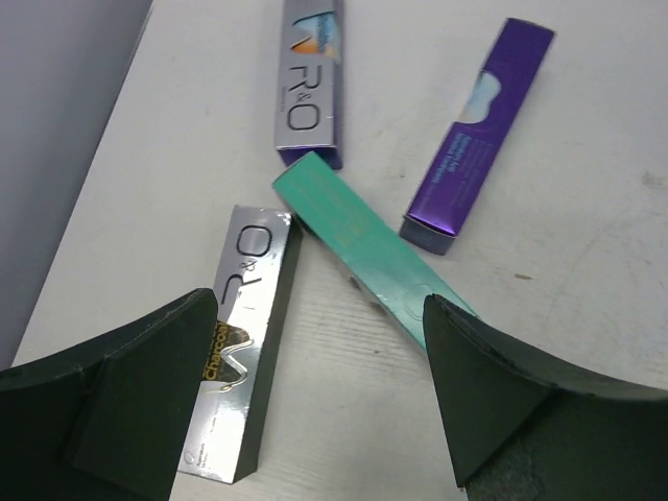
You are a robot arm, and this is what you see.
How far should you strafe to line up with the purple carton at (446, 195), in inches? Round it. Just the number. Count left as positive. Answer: -3
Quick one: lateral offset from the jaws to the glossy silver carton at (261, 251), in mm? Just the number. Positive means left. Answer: 46
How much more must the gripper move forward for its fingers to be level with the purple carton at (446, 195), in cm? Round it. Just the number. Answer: 13
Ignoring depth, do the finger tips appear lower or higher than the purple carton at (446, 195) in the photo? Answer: lower
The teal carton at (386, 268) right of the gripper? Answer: yes
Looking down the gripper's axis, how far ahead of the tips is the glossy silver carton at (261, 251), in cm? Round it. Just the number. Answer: 10
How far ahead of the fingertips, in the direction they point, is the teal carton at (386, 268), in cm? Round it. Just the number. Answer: 8
